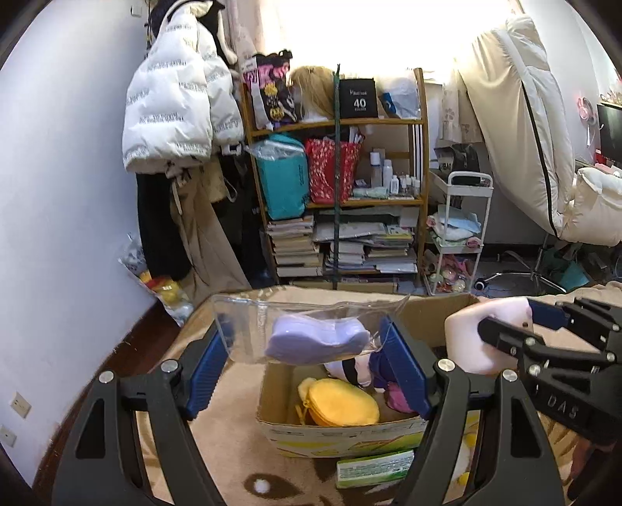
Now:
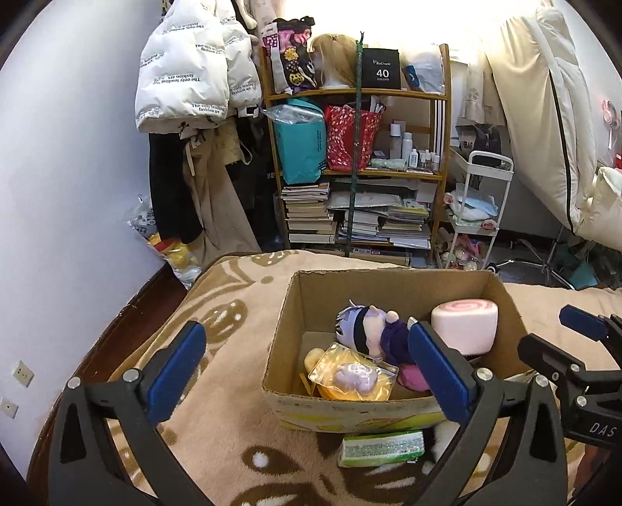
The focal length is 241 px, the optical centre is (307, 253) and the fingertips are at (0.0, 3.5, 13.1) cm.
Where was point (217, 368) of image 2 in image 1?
[214, 403]
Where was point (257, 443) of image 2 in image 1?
[257, 471]
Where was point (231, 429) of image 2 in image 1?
[231, 459]
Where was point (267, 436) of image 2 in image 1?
[266, 464]
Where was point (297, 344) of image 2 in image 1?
[288, 377]
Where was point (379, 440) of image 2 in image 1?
[372, 461]
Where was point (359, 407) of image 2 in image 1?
[347, 432]
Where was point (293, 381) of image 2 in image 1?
[286, 411]
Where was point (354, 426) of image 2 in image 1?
[347, 450]
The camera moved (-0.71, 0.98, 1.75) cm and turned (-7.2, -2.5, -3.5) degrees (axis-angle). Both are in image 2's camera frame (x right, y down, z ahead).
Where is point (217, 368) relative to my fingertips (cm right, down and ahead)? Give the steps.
Same point in image 1: (214, 403)
Lens distortion: too large to triangulate
Depth by eye ≈ 27.9 cm
Right of the camera ≈ -12.1 cm
Down from the camera ≈ 15.3 cm
From the fingertips = (right, down, depth) − fingertips = (-12.1, 15.3, 27.9) − (0.0, 3.5, 13.1) = (-12.1, 11.8, 14.8) cm
Is that point where the fingertips would close? no
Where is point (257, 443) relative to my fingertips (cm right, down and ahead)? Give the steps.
Same point in image 1: (257, 471)
Lens distortion: too large to triangulate
Depth by eye ≈ 19.5 cm
Right of the camera ≈ -5.4 cm
Down from the camera ≈ 20.4 cm
From the fingertips = (right, down, depth) − fingertips = (-5.4, 20.4, 19.5) − (0.0, 3.5, 13.1) = (-5.4, 16.9, 6.4) cm
Is that point where the fingertips would close? no
